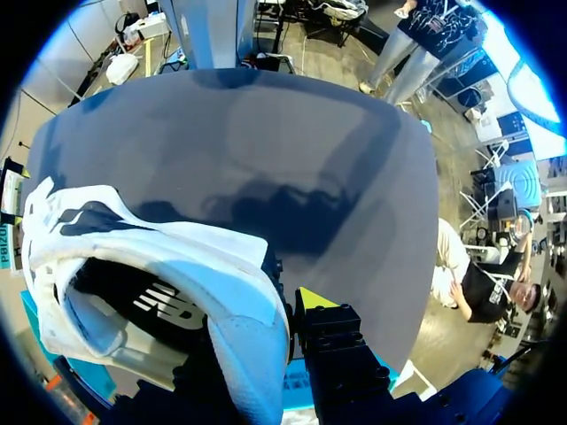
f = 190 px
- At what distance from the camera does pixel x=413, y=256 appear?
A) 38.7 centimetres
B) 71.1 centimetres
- A
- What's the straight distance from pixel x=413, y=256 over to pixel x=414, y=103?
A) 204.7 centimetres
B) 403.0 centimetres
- A
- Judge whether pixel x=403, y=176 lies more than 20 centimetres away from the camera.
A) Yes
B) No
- A
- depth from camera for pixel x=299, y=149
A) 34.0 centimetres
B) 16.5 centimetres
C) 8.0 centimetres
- A
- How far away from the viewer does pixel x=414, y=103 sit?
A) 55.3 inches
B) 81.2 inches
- A
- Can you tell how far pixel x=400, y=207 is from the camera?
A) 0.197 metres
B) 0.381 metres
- B
